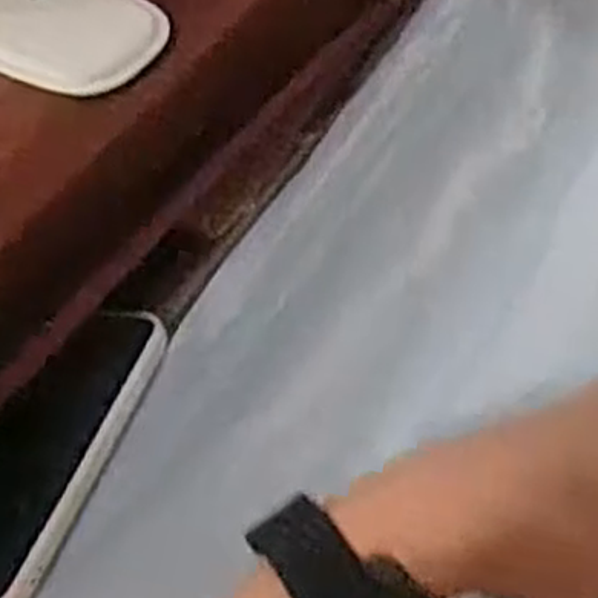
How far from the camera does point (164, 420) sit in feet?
1.725

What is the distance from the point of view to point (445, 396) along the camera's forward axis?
52.7cm

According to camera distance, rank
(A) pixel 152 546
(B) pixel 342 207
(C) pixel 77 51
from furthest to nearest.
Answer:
(B) pixel 342 207 → (C) pixel 77 51 → (A) pixel 152 546

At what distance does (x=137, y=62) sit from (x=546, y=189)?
226 mm

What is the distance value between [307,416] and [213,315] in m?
0.078

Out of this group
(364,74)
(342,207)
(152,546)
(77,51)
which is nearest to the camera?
(152,546)

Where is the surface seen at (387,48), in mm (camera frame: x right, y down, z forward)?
(55, -158, 706)

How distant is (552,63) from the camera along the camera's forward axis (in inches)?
26.77

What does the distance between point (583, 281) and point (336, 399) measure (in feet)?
0.451

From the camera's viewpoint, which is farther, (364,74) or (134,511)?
(364,74)

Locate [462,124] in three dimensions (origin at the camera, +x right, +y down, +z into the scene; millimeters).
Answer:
(95, -101, 648)

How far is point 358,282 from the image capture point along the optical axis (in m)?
0.575

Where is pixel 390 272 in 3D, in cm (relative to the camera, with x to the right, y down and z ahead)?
(4.7, -1.4, 57.7)

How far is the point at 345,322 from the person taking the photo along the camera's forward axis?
1.840ft

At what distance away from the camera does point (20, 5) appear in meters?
0.551

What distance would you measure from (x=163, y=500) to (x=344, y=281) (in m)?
0.148

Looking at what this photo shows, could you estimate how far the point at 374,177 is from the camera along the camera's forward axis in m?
0.624

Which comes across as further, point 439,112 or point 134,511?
point 439,112

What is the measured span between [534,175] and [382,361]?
149mm

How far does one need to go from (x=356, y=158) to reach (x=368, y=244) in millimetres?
67

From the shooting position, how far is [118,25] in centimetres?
55.1

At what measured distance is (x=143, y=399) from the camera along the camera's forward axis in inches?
21.08

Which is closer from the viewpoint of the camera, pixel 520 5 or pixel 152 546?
pixel 152 546
